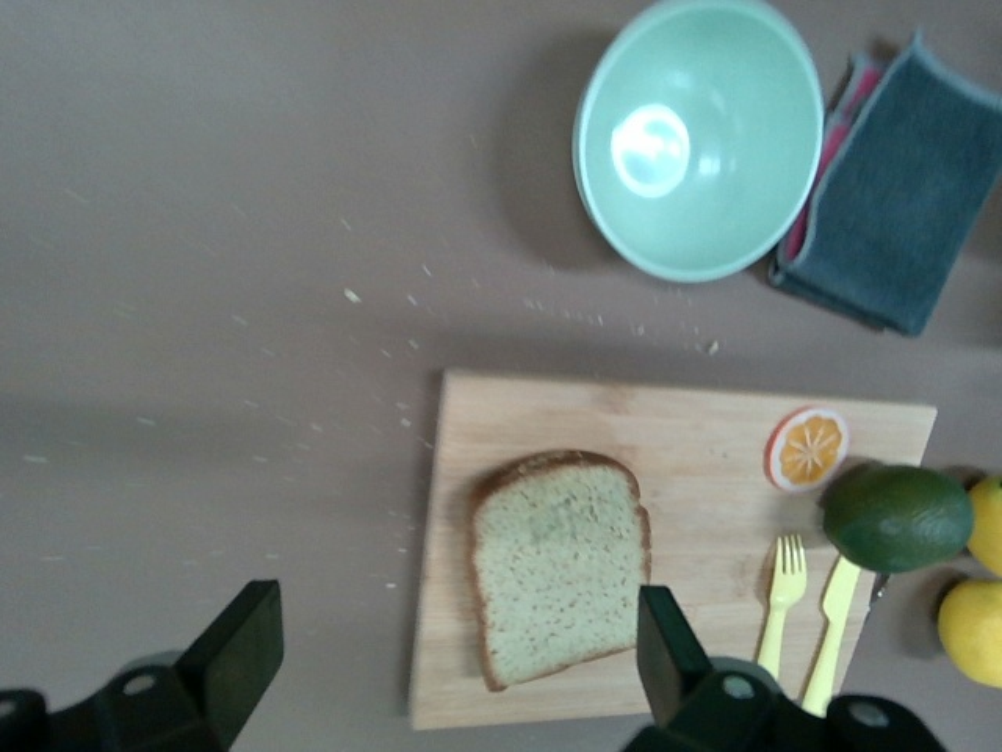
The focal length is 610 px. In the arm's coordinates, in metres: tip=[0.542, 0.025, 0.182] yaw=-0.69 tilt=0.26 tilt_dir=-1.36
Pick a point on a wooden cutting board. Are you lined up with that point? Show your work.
Wooden cutting board: pixel (689, 441)
Spot straight below the gripper: (415, 400)
Error right in the picture ~ 0.161 m
Error up in the picture ~ -0.035 m
Picture right, in the arm's axes = (cos(yaw), sin(yaw)) = (cos(-0.69), sin(-0.69)) = (0.771, -0.637)
Picture up, in the arm's axes = (-sin(yaw), cos(yaw)) = (0.637, 0.771)
Move = error right * picture right + error up * picture up = 0.161 * (0.771, -0.637) + (-0.035) * (0.637, 0.771) = (0.102, -0.130) m
Goal = tip + move = (0.542, 0.025) + (0.102, -0.130) = (0.644, -0.105) m
Length of the move = sqrt(0.102**2 + (-0.130)**2) = 0.165 m
Lined up (within 0.02 m)? 0.165 >= 0.02, so no
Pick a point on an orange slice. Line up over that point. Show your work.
Orange slice: pixel (810, 448)
Spot straight below the gripper: (415, 400)
Error right in the picture ~ 0.242 m
Error up in the picture ~ -0.045 m
Picture right, in the arm's axes = (cos(yaw), sin(yaw)) = (cos(-0.69), sin(-0.69)) = (0.771, -0.637)
Picture up, in the arm's axes = (-sin(yaw), cos(yaw)) = (0.637, 0.771)
Move = error right * picture right + error up * picture up = 0.242 * (0.771, -0.637) + (-0.045) * (0.637, 0.771) = (0.158, -0.189) m
Goal = tip + move = (0.542, 0.025) + (0.158, -0.189) = (0.700, -0.164) m
Length of the move = sqrt(0.158**2 + (-0.189)**2) = 0.246 m
Lined up before the move (within 0.02 m)? 0.246 >= 0.02, so no
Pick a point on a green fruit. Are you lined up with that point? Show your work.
Green fruit: pixel (896, 514)
Spot straight below the gripper: (415, 400)
Error right in the picture ~ 0.268 m
Error up in the picture ~ -0.072 m
Picture right, in the arm's axes = (cos(yaw), sin(yaw)) = (cos(-0.69), sin(-0.69)) = (0.771, -0.637)
Picture up, in the arm's axes = (-sin(yaw), cos(yaw)) = (0.637, 0.771)
Move = error right * picture right + error up * picture up = 0.268 * (0.771, -0.637) + (-0.072) * (0.637, 0.771) = (0.161, -0.226) m
Goal = tip + move = (0.542, 0.025) + (0.161, -0.226) = (0.703, -0.201) m
Length of the move = sqrt(0.161**2 + (-0.226)**2) = 0.277 m
Lined up (within 0.02 m)? 0.277 >= 0.02, so no
